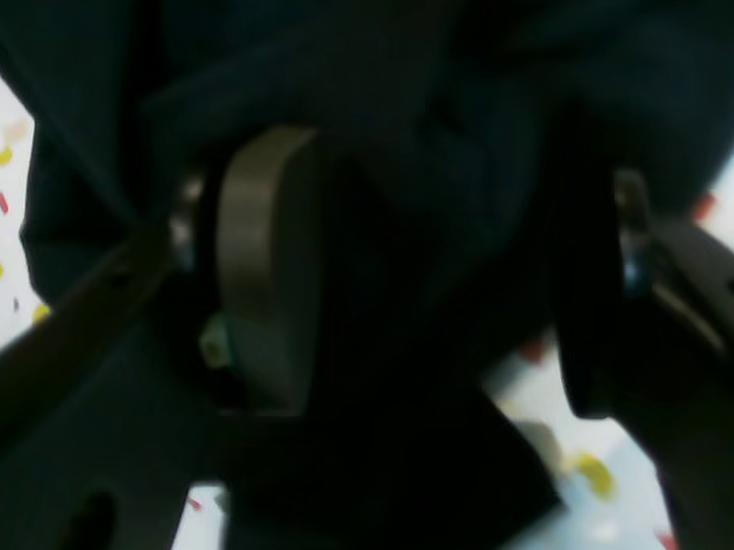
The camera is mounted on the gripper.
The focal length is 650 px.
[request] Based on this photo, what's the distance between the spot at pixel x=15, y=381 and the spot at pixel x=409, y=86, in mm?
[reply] 102 mm.
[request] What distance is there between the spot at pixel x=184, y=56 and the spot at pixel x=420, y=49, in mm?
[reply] 66 mm.
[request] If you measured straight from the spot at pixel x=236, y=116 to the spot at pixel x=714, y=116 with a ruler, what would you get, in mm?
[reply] 104 mm.
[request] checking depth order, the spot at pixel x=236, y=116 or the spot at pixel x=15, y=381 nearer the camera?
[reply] The spot at pixel x=15, y=381.
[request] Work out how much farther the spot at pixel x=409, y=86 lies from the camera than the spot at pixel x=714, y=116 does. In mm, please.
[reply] 25 mm.
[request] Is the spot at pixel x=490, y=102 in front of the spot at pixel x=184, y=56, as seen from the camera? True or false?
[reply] True.
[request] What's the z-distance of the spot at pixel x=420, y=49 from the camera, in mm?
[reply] 143 mm.
